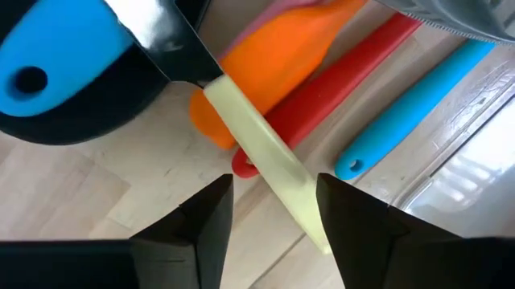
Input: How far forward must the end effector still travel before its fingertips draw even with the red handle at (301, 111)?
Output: 1.5 cm
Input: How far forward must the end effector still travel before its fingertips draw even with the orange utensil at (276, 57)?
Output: 0.9 cm
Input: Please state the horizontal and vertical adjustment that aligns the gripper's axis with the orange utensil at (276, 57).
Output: left: 0.3 cm, up: 5.2 cm
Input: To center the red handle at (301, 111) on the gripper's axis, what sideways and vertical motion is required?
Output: right: 0.8 cm, up: 2.9 cm
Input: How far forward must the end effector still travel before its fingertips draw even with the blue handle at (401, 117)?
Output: 2.4 cm
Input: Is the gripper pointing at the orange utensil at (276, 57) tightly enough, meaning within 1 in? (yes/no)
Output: no
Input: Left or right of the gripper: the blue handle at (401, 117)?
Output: right
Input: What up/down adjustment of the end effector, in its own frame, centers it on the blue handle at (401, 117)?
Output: up: 2.5 cm
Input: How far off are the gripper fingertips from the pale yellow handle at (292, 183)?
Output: 0.5 cm
